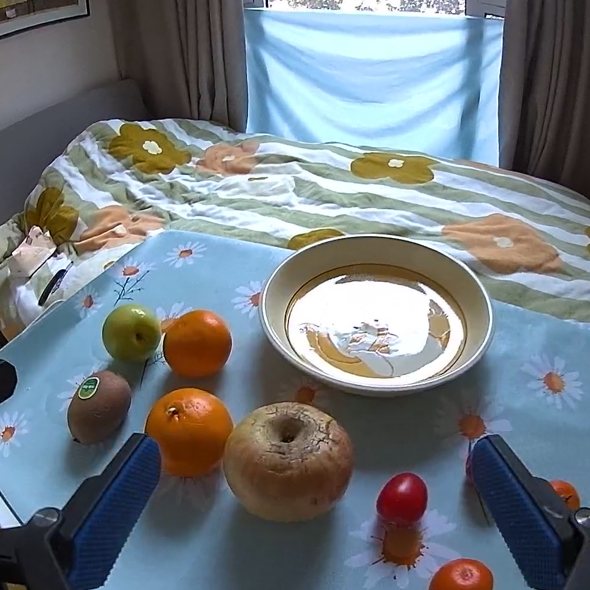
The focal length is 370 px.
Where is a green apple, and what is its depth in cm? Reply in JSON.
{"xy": [131, 332], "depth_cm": 27.9}
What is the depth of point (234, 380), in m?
0.289
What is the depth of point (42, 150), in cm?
93.6
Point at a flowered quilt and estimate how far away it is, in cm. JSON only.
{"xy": [373, 194], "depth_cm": 91.0}
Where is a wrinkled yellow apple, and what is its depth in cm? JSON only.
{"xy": [289, 458], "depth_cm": 17.5}
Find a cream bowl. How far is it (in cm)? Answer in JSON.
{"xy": [277, 285], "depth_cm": 33.0}
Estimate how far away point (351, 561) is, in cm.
18.7
